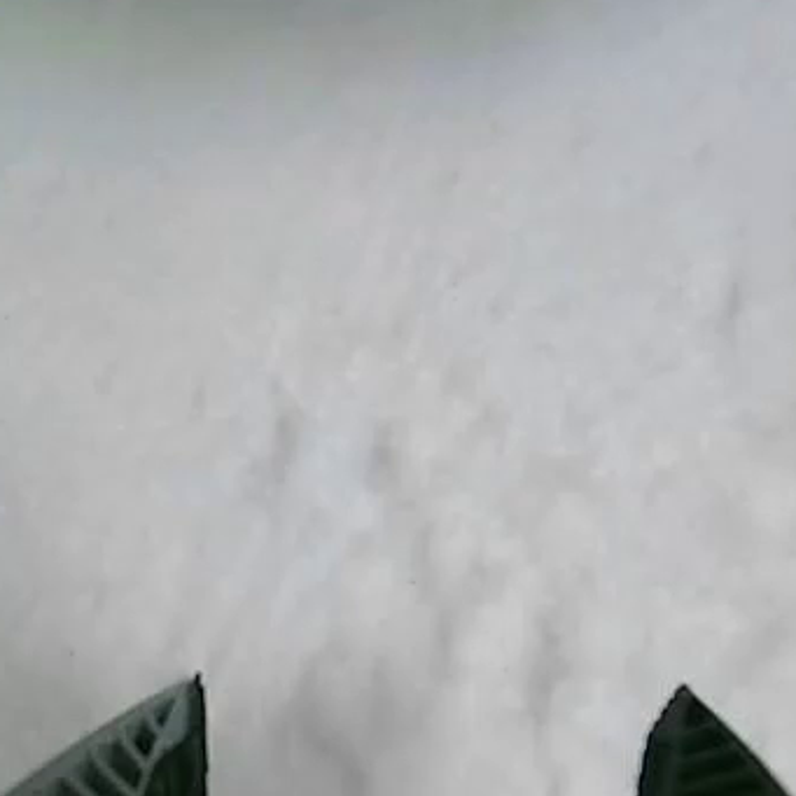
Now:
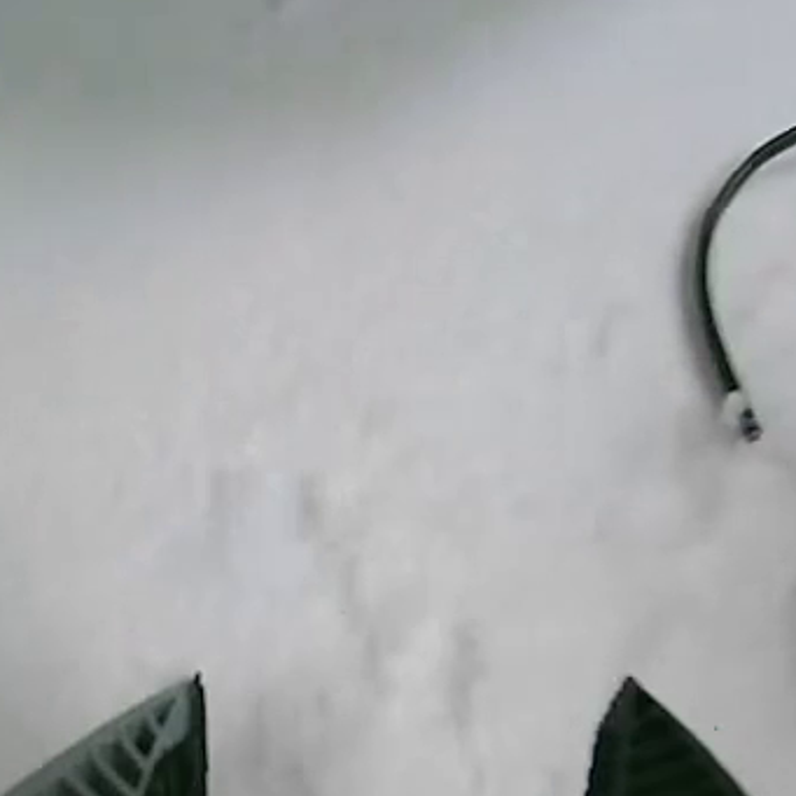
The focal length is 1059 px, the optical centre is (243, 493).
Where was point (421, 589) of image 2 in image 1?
[505, 566]
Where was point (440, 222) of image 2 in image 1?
[555, 168]
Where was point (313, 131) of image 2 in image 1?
[421, 57]
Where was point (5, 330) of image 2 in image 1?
[59, 234]
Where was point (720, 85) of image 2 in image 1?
out of view
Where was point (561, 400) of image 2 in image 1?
[680, 374]
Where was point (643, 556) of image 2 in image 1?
[763, 556]
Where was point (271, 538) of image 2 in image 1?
[338, 491]
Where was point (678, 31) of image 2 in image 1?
out of view
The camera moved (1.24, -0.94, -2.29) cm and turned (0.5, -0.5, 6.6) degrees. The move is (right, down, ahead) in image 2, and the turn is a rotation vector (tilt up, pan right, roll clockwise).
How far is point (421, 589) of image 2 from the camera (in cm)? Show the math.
In image 1: (505, 566)
Lens distortion: small
Corrected for the turn = (505, 566) rotated by (-0.5, 0.5, -6.6) degrees = (522, 544)
Parallax in x = 522 - 421 = 101 px
Pixels from centre = 522 - 243 = 279 px
Depth = (focal length * move right - pixels from centre * move ahead) / parallax = (1059 * 1.24 - 279 * (-2.29)) / 101 = (1313.16 - (-638.91)) / 101 = 1952.07 / 101 = 19.3 cm
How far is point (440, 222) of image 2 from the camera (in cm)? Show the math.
In image 1: (555, 168)
Lens distortion: small
Corrected for the turn = (555, 168) rotated by (-0.5, 0.5, -6.6) degrees = (525, 143)
Parallax in x = 525 - 440 = 85 px
Pixels from centre = 525 - 243 = 282 px
Depth = (focal length * move right - pixels from centre * move ahead) / parallax = (1059 * 1.24 - 282 * (-2.29)) / 85 = (1313.16 - (-645.78)) / 85 = 1958.94 / 85 = 23.0 cm
